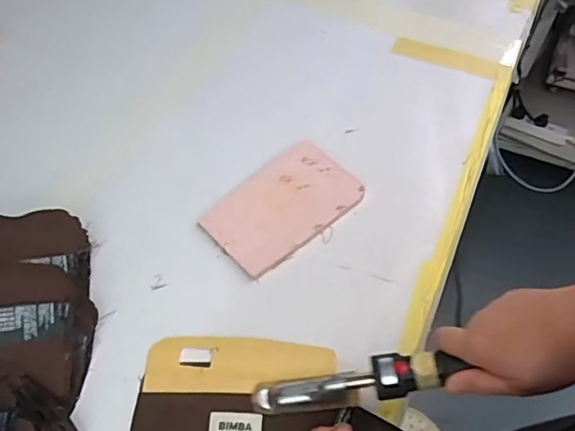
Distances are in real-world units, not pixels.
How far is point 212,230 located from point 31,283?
0.639ft

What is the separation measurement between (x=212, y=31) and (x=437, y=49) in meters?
0.33

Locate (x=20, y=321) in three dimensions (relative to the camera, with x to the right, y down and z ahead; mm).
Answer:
(-250, 99, 488)

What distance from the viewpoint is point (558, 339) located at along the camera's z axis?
1.258 feet

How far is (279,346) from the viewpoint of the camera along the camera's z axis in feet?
1.75

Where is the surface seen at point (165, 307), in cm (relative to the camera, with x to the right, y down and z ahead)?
(-13.2, 10.0, 56.6)

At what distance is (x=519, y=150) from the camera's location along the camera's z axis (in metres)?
1.49

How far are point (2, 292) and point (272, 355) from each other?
267 mm

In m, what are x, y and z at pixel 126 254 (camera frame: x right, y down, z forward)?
(-0.185, 0.044, 0.599)

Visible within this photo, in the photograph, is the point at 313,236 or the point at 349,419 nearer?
the point at 349,419

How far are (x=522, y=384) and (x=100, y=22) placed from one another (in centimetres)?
73.0

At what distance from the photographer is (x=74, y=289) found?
1.718 feet

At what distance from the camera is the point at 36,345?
0.48 m

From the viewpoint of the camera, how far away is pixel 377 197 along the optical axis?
626 millimetres

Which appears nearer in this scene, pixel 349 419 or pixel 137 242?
pixel 349 419

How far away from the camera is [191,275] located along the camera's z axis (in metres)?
0.58

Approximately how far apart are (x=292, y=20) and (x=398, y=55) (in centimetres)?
16.4

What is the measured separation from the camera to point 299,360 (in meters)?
0.52

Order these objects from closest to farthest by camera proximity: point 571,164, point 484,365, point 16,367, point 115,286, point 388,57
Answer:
point 484,365, point 16,367, point 115,286, point 388,57, point 571,164

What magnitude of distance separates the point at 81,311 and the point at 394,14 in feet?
2.05

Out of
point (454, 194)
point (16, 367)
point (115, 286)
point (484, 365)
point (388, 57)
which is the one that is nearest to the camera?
point (484, 365)

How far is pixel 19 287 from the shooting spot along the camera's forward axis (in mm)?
500

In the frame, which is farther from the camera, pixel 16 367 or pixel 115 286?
pixel 115 286
